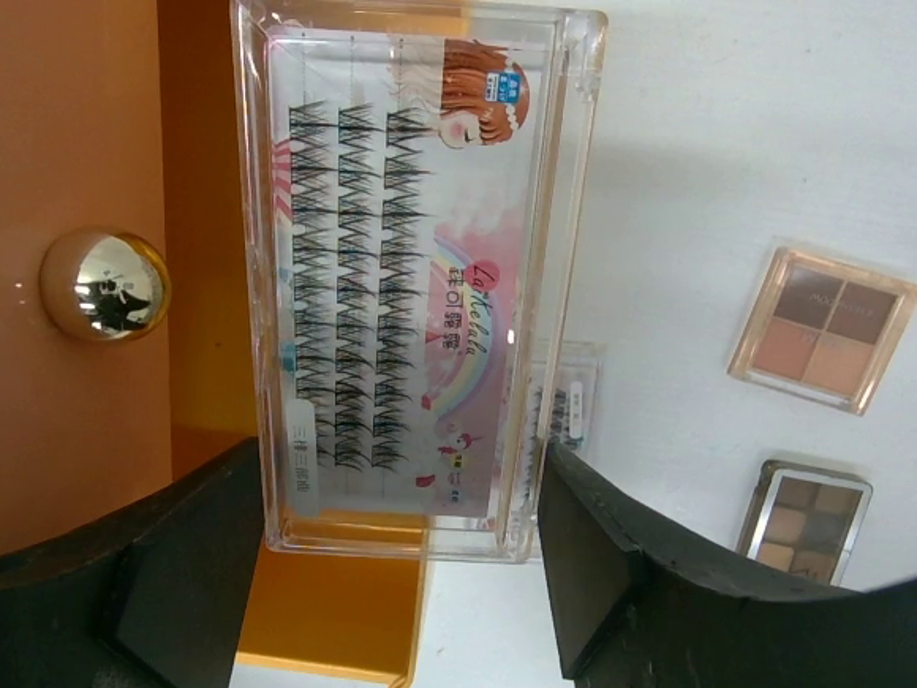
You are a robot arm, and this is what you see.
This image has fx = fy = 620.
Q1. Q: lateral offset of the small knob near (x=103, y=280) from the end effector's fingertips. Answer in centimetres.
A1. 5.5 cm left

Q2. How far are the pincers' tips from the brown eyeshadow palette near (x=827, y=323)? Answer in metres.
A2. 0.264 m

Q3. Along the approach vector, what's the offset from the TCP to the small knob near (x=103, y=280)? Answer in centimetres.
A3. 0.7 cm

